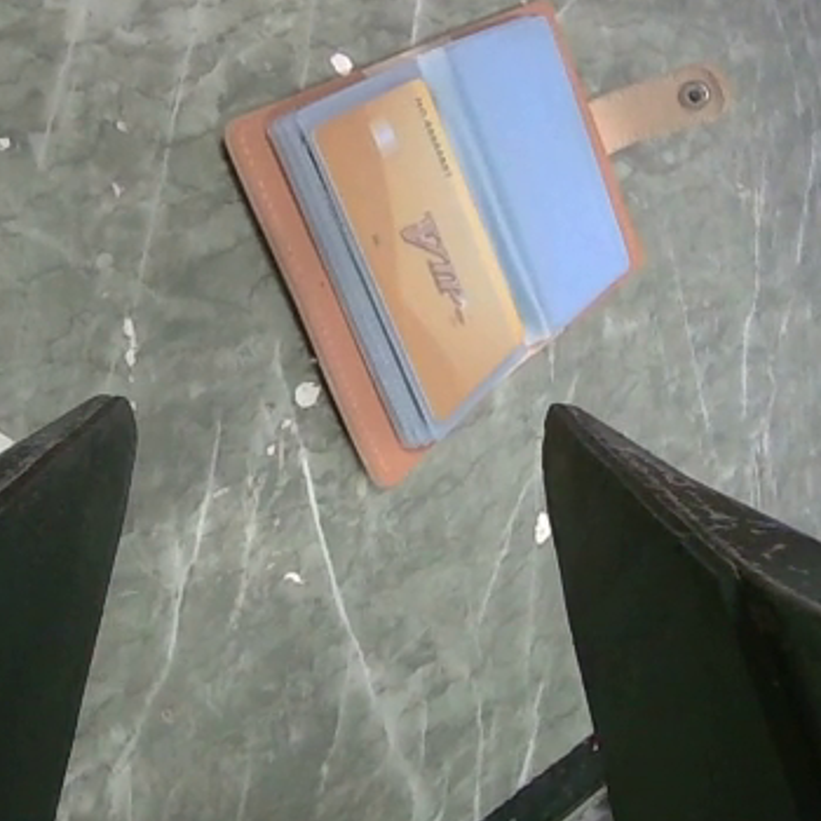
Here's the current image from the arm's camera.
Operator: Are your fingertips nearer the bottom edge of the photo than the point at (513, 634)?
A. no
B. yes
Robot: A
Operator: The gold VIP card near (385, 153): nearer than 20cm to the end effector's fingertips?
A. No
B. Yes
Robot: B
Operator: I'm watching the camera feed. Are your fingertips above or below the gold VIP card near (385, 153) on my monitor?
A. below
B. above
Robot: A
